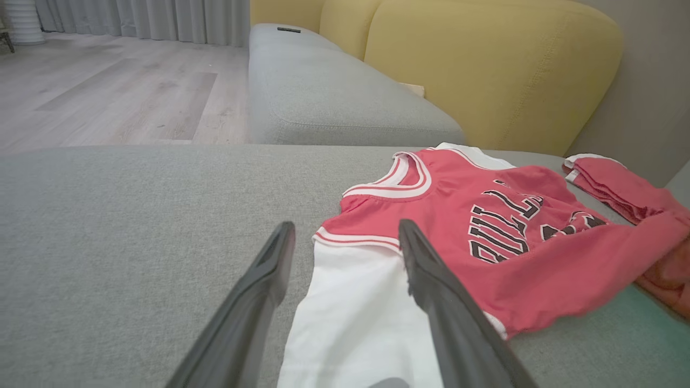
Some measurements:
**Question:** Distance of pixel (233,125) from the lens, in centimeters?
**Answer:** 129.6 centimeters

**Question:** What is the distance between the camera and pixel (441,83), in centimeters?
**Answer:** 90.1 centimeters

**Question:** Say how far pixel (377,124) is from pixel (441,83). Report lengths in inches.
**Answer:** 17.0 inches

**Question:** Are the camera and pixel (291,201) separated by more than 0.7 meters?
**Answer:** no

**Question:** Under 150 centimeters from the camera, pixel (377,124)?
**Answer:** yes

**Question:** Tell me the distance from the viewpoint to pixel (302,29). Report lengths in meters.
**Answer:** 1.954 meters

